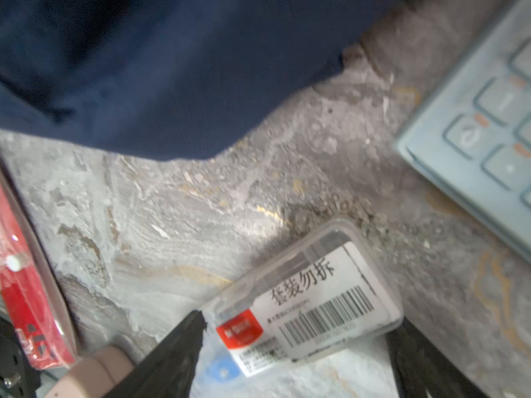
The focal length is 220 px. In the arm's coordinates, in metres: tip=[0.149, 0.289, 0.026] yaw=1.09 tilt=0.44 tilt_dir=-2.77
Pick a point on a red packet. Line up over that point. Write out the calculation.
Red packet: pixel (33, 270)
Where the gripper would land: (290, 321)
Gap right in the picture ≈ -0.202 m
Gap up in the picture ≈ -0.015 m (as if seen from straight overhead; perspective puts the point's pixel above the landing spot)
Picture right, in the arm's axes = (cos(yaw), sin(yaw)) = (cos(1.09), sin(1.09)) = (0.462, 0.887)
Picture up, in the arm's axes = (-sin(yaw), cos(yaw)) = (-0.887, 0.462)
Move = gap right × picture right + gap up × picture up = -0.202 × (0.462, 0.887) + (-0.015) × (-0.887, 0.462) = (-0.080, -0.186) m
Target = tip + move = (0.149, 0.289) + (-0.080, -0.186) = (0.069, 0.103) m
Distance to move = √((-0.080)² + (-0.186)²) = 0.202 m
Lined up already (within 0.02 m)? 0.202 ≥ 0.02, so no
